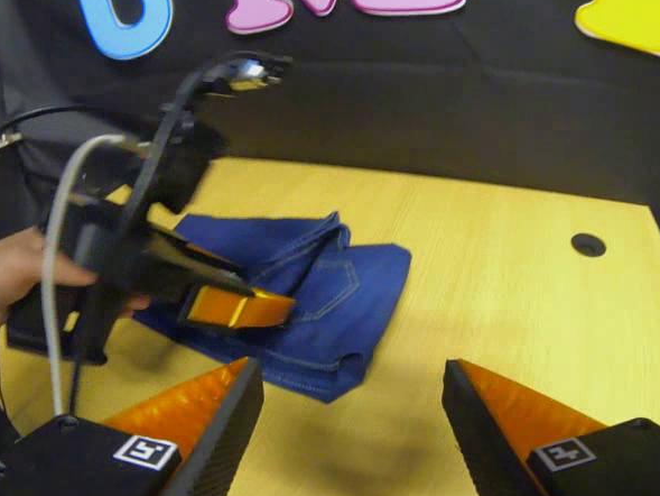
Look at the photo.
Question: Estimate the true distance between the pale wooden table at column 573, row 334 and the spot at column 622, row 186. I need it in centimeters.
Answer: 32.0cm.

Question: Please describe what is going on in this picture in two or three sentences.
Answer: A folded piece of blue denim clothing lies on a light wooden table, and a hand at the left holds a black gripper with orange tips over it. Another pair of black and orange gripper jaws reaches in from the bottom edge. Behind the table is a black backdrop with colourful shapes along the top.

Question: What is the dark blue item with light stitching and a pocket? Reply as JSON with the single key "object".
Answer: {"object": "folded denim garment"}

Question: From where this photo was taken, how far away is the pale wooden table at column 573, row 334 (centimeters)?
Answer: 32.4cm.

